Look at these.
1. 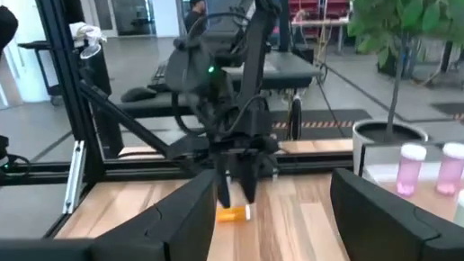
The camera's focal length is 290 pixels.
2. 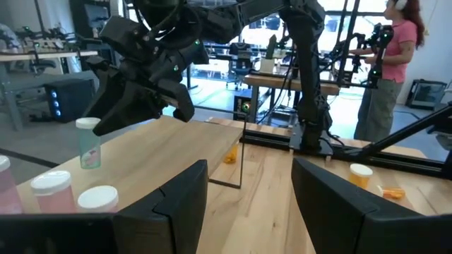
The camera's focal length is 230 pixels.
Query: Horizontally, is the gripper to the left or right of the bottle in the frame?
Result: right
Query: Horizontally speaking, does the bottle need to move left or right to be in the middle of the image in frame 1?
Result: left
